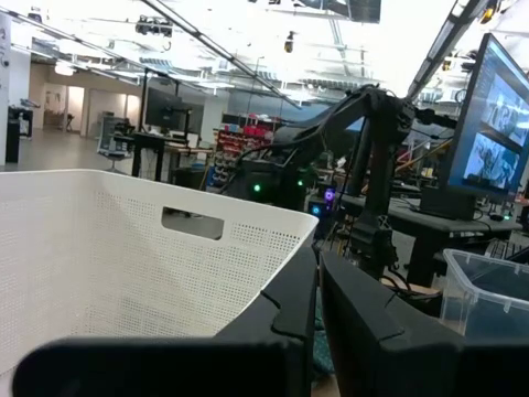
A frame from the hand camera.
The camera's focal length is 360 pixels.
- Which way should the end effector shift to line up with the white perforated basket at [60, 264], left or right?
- Pretty sure it's left.
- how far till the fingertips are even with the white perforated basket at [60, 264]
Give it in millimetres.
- It's 250 millimetres.
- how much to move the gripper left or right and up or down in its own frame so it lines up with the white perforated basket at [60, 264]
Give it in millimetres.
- You'd move 262 millimetres to the left and 144 millimetres down.
